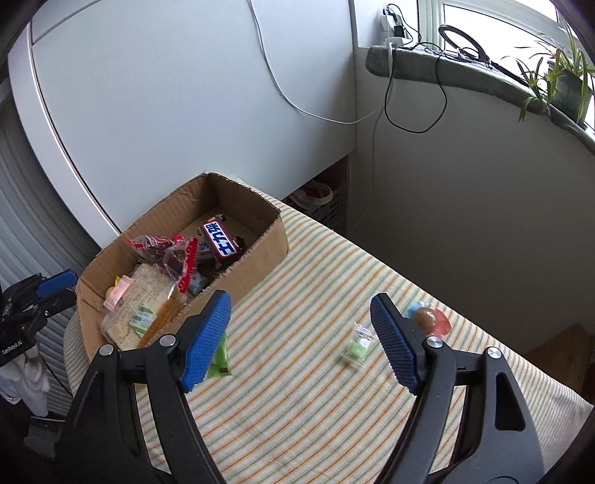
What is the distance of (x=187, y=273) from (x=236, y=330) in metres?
0.075

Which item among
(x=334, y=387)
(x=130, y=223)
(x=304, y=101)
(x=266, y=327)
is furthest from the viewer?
(x=304, y=101)

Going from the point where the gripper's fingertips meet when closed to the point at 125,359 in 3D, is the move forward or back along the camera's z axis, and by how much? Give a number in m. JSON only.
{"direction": "back", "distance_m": 0.072}

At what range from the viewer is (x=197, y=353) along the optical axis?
69 millimetres

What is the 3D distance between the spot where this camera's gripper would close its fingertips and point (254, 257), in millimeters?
89

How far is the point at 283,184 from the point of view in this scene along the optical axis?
51.2 centimetres

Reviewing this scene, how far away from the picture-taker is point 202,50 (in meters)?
0.231

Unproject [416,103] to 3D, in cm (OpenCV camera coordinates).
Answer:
(26.8, -30.0, 40.8)

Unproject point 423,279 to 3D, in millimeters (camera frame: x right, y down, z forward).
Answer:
(437, 155, 706)

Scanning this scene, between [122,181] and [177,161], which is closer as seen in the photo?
[122,181]

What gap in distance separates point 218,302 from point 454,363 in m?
0.101

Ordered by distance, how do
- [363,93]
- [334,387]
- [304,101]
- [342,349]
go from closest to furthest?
[334,387] → [342,349] → [304,101] → [363,93]

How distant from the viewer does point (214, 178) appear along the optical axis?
0.301m

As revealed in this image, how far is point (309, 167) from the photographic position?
547mm

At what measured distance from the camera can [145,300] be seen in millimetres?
189

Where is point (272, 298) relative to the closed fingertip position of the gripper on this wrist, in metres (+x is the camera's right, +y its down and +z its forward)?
(-0.028, 0.030, 0.102)

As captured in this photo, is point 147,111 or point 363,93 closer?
point 147,111

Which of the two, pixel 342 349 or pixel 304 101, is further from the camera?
pixel 304 101

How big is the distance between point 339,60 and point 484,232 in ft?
1.817

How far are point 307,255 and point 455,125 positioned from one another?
0.434 metres

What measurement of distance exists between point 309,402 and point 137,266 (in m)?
0.275

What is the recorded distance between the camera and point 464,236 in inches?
19.69

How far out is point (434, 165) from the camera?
0.466 m

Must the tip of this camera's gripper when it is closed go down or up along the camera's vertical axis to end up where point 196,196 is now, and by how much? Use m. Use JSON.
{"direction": "up", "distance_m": 0.093}

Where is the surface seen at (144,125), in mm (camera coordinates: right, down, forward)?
(-216, -154, 240)

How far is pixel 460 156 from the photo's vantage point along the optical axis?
399mm

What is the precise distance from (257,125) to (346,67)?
0.293 metres
